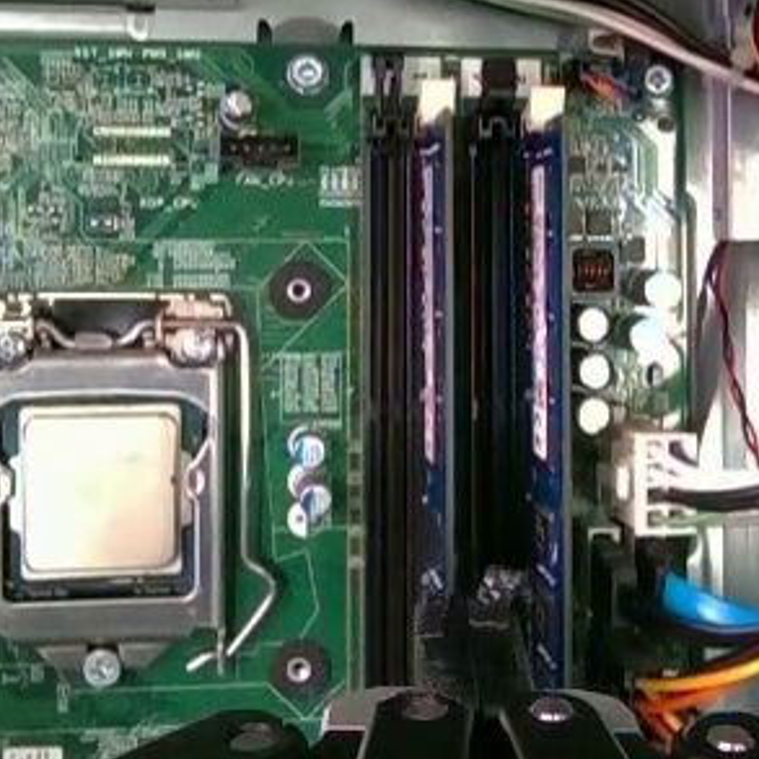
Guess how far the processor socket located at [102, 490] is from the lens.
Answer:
approximately 194 millimeters
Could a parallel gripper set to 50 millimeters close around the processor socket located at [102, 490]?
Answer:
yes
